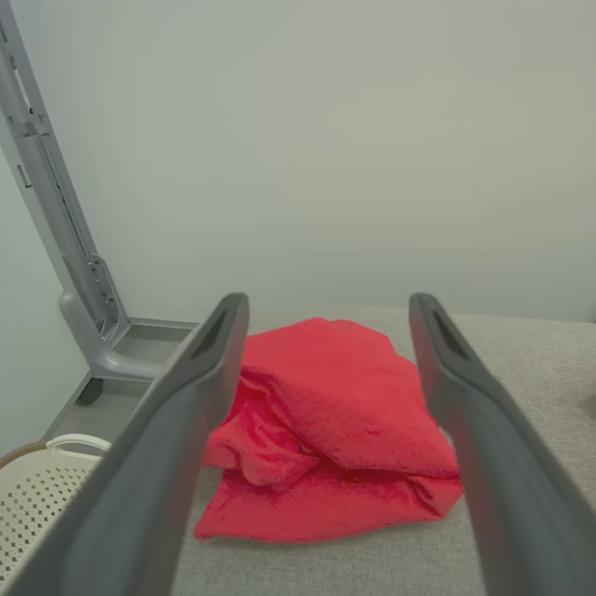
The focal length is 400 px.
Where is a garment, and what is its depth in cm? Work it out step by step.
Position in the image: (330, 448)
Endpoints: (293, 325), (333, 538)
Span in pixels = sqrt((333 - 293)^2 + (538 - 325)^2) = 217 px
Real span ≈ 13.2 cm
Depth = focal length * real span / span in pixels = 400 * 13.2 / 217 = 24.3 cm
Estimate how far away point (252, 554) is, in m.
0.243
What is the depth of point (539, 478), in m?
0.060
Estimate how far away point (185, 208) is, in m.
0.715
